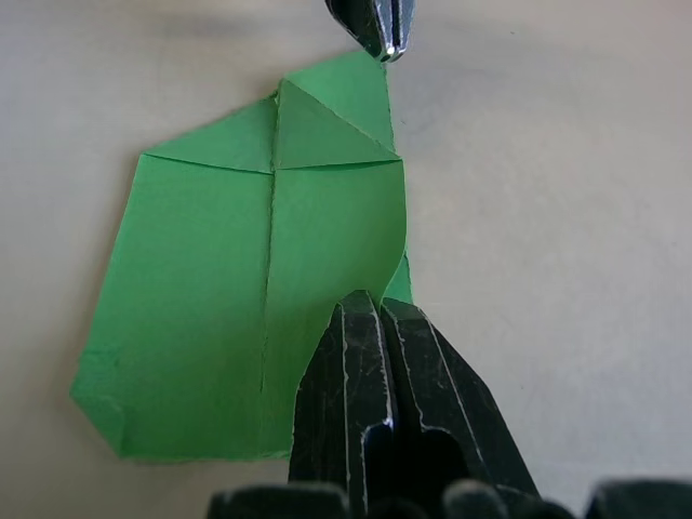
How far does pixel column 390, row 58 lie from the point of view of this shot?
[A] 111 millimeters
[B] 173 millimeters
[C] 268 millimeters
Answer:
A
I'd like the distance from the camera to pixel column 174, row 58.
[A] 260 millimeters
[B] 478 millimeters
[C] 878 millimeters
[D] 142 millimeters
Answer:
D
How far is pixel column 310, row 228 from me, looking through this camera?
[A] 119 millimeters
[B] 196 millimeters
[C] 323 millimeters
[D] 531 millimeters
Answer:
A
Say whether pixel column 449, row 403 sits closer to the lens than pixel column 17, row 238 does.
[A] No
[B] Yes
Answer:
B
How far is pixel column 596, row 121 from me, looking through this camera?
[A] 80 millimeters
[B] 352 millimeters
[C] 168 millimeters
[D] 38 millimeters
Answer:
C
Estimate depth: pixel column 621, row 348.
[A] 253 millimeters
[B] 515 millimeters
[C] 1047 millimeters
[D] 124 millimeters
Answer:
D
